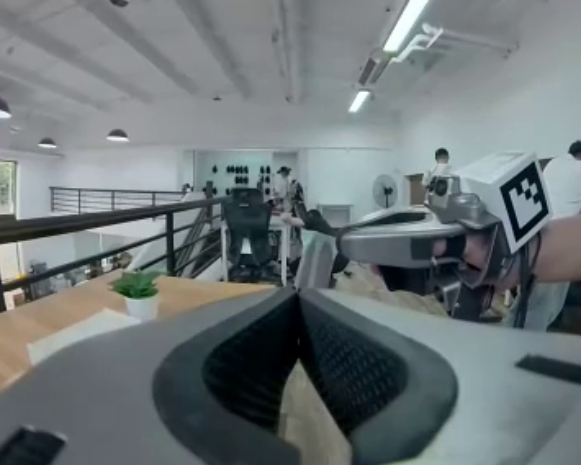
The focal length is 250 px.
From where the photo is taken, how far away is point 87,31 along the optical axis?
8.440 ft

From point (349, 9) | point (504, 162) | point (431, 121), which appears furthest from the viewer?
point (431, 121)

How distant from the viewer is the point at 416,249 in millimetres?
206

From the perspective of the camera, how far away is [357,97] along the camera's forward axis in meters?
4.135

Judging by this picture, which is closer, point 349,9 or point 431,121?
point 349,9

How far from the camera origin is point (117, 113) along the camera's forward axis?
219.67 inches

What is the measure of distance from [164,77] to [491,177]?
20.837ft

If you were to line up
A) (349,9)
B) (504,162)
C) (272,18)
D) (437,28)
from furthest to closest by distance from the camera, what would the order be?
(272,18) → (349,9) → (437,28) → (504,162)

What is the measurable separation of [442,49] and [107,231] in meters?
10.571

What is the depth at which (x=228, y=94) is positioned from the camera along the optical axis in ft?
18.158

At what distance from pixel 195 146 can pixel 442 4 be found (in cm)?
591.6

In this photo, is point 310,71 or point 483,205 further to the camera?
point 310,71

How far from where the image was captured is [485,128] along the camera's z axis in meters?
2.790

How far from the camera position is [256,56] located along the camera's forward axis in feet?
12.570

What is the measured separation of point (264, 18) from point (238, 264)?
340.3 cm

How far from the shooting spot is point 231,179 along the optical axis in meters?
6.136

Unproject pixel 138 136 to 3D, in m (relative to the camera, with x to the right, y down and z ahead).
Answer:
(-4.180, -2.406, 5.758)

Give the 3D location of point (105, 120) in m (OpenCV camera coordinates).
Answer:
(-5.332, -2.891, 5.593)

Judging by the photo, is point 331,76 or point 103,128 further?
point 103,128

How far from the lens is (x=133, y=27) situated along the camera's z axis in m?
2.775

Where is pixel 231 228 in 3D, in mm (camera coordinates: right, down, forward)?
(-639, -33, 2689)

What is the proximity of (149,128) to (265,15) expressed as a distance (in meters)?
4.666

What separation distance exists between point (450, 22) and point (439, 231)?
12.245 feet
